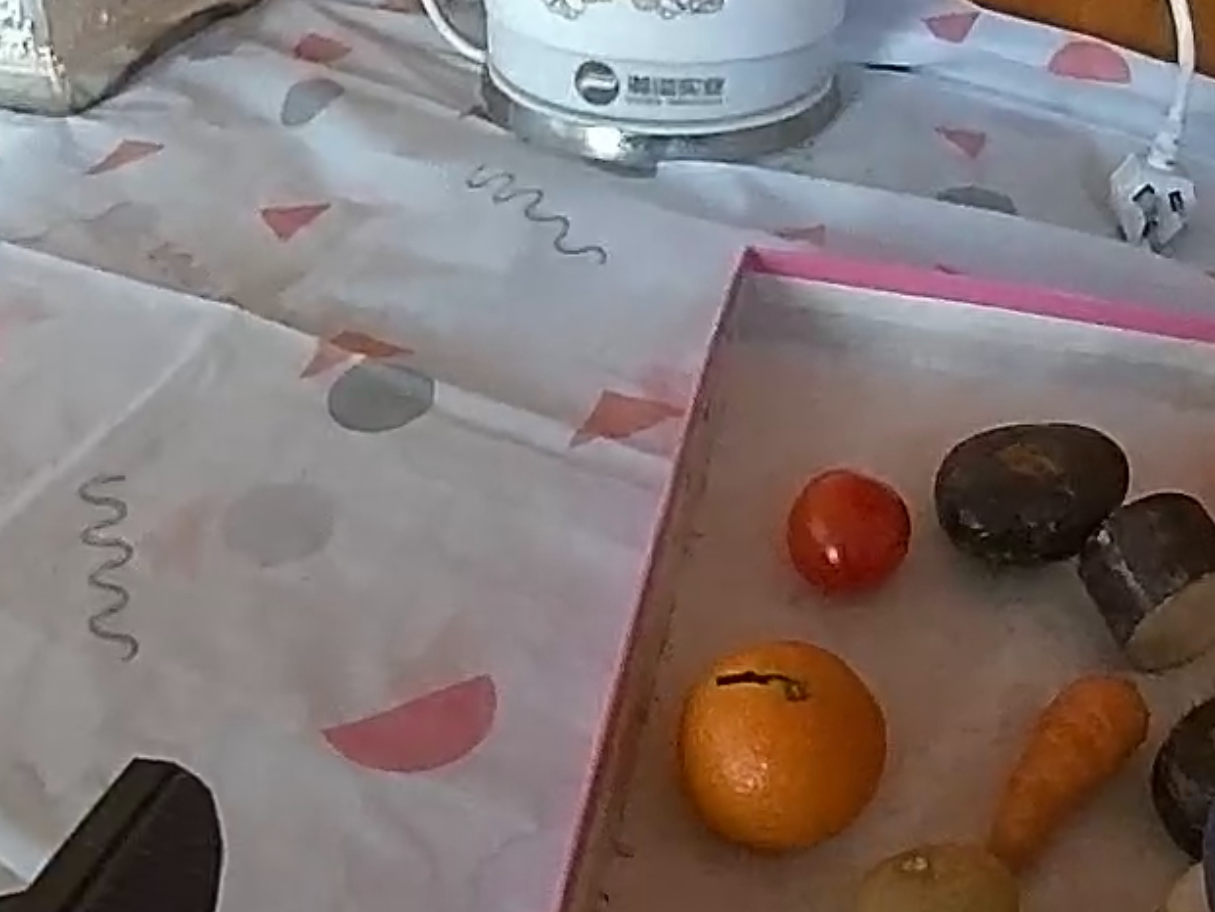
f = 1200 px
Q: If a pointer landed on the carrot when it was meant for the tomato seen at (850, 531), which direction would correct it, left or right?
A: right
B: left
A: B: left
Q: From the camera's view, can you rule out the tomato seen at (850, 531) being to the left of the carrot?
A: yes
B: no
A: B: no
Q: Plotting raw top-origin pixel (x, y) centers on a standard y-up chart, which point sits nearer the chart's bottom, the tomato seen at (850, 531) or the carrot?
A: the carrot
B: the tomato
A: B: the tomato
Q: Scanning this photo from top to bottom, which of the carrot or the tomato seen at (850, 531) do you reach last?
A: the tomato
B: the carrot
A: B: the carrot
